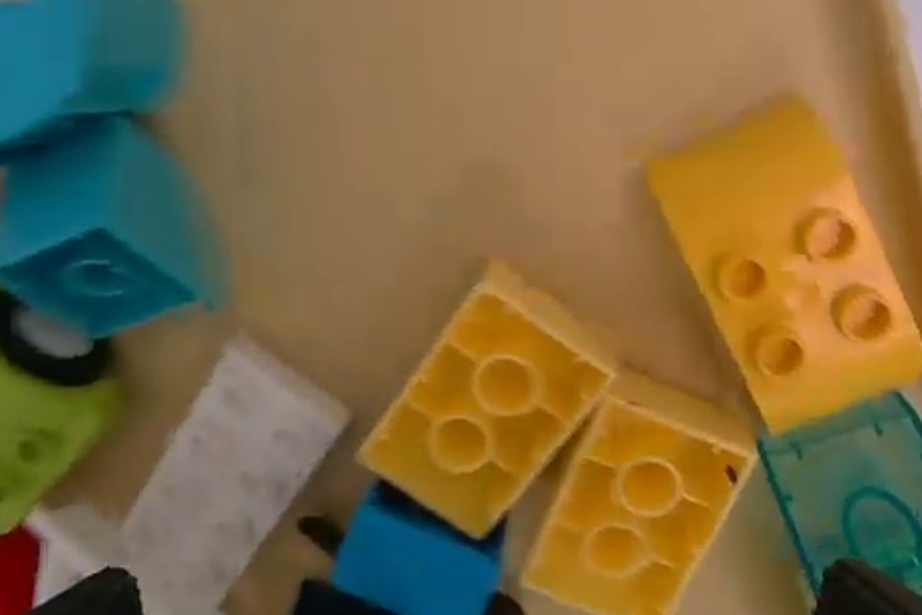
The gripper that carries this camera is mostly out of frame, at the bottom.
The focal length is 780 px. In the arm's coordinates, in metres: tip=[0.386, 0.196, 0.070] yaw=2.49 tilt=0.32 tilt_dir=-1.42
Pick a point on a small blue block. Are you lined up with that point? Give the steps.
Small blue block: at (423, 562)
Spot straight below the gripper: (557, 417)
Gap right in the picture ≈ -0.026 m
Gap up in the picture ≈ -0.030 m
Picture right, in the arm's axes = (cos(yaw), sin(yaw)) = (cos(2.49), sin(2.49)) = (-0.795, 0.606)
Picture up, in the arm's axes = (-sin(yaw), cos(yaw)) = (-0.606, -0.795)
Move = gap right × picture right + gap up × picture up = -0.026 × (-0.795, 0.606) + (-0.030) × (-0.606, -0.795) = (0.039, 0.008) m
Goal = tip + move = (0.386, 0.196) + (0.039, 0.008) = (0.425, 0.204) m
Distance to move = √(0.039² + 0.008²) = 0.040 m
Lined up (within 0.02 m)? 0.040 ≥ 0.02, so no
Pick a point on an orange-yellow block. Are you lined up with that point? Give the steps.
Orange-yellow block: at (789, 261)
Spot straight below the gripper: (557, 417)
Gap right in the picture ≈ 0.042 m
Gap up in the picture ≈ 0.034 m
Picture right, in the arm's axes = (cos(yaw), sin(yaw)) = (cos(2.49), sin(2.49)) = (-0.795, 0.606)
Picture up, in the arm's axes = (-sin(yaw), cos(yaw)) = (-0.606, -0.795)
Move = gap right × picture right + gap up × picture up = 0.042 × (-0.795, 0.606) + 0.034 × (-0.606, -0.795) = (-0.054, -0.002) m
Goal = tip + move = (0.386, 0.196) + (-0.054, -0.002) = (0.332, 0.194) m
Distance to move = √((-0.054)² + (-0.002)²) = 0.054 m
Lined up (within 0.02 m)? 0.054 ≥ 0.02, so no
